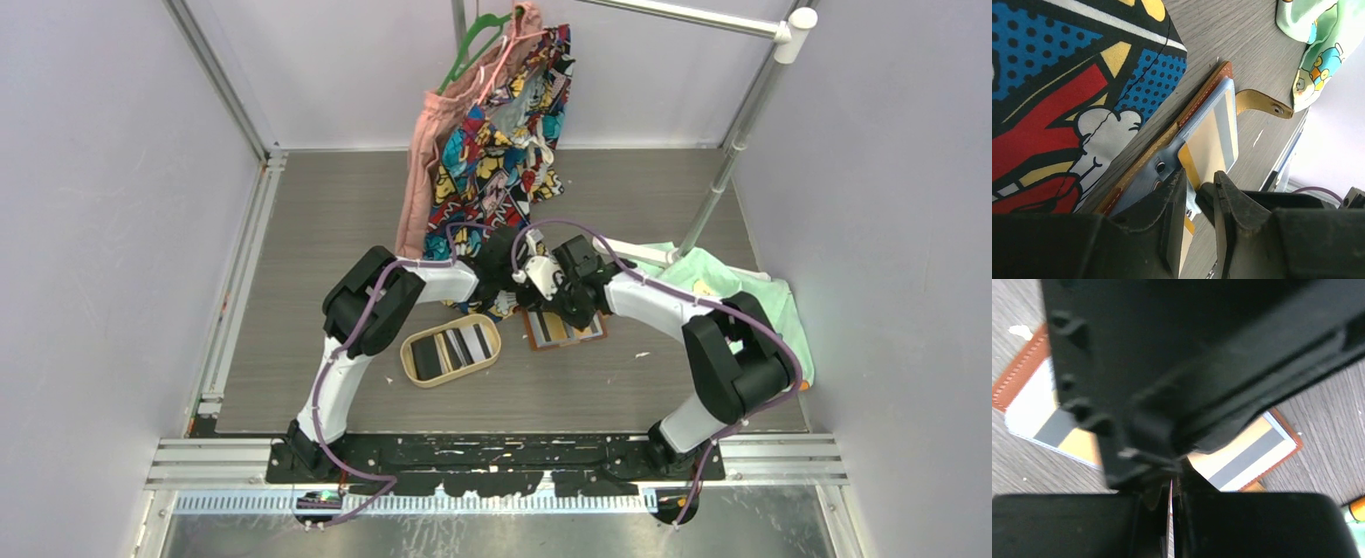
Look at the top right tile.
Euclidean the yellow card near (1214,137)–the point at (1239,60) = 6.2 cm.
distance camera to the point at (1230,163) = 20.8 cm.
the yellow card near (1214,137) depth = 16.3 cm.
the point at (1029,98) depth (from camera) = 6.9 cm.
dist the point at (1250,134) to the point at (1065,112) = 21.7 cm.
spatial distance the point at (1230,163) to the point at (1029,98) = 16.4 cm.
